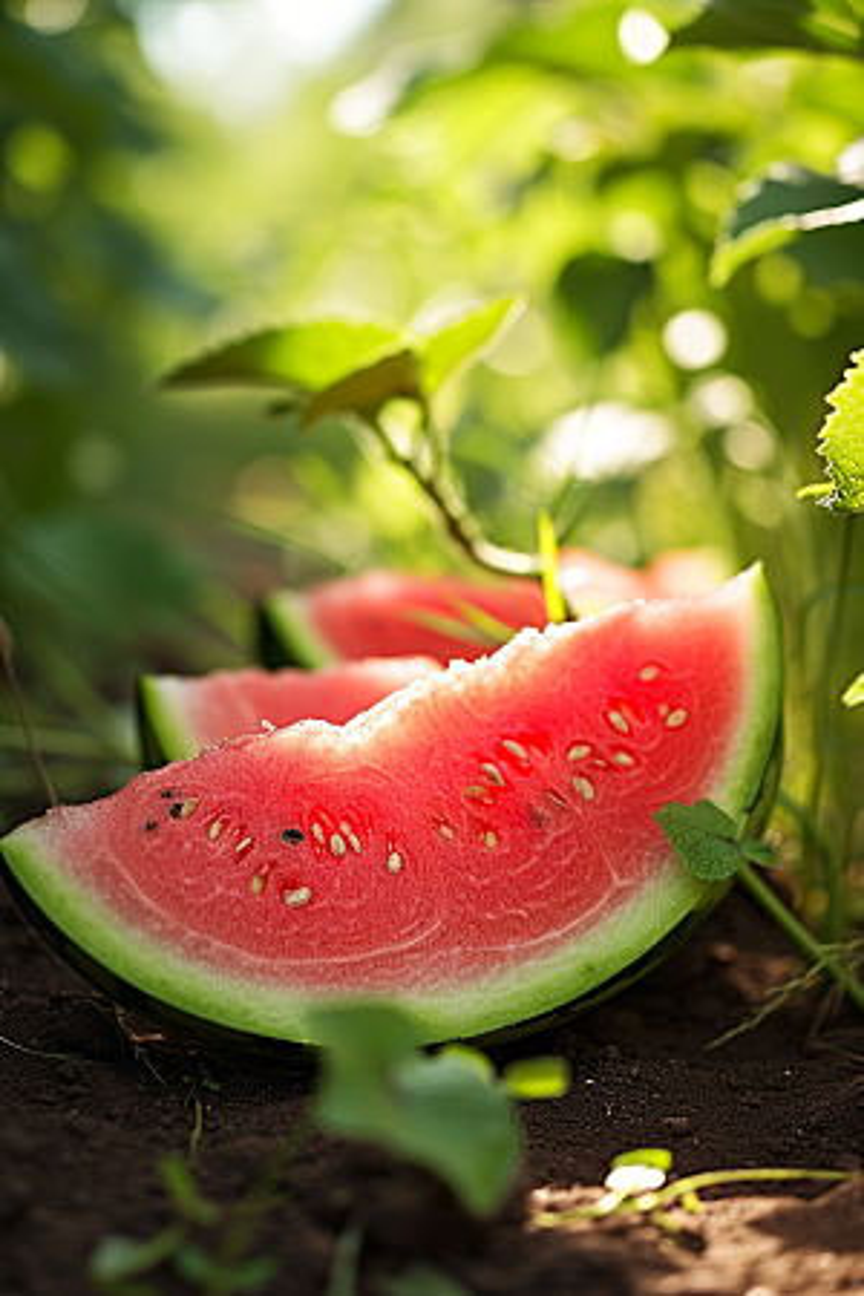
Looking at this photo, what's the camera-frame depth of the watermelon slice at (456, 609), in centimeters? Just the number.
74.7

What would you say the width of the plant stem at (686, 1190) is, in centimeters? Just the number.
0.4

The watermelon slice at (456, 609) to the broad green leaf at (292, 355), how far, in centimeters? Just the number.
16.3

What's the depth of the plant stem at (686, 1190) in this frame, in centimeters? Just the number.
45.8

